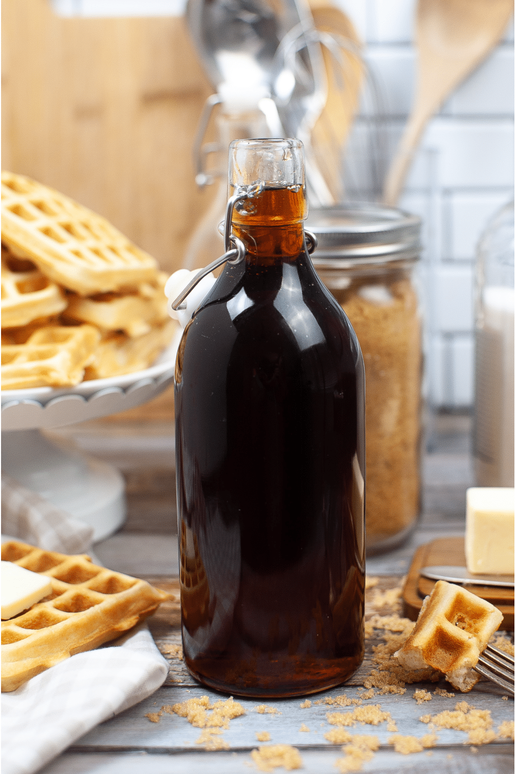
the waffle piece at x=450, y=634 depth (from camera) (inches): 22
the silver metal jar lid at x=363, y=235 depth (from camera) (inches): 26
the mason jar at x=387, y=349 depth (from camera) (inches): 27
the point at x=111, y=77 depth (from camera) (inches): 37
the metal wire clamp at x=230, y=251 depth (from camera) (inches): 21
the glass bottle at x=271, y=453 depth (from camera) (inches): 21
